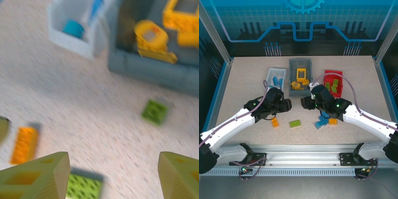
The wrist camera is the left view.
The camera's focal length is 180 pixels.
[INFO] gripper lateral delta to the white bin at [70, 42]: 8.2 cm to the left
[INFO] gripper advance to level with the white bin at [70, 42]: 28.3 cm
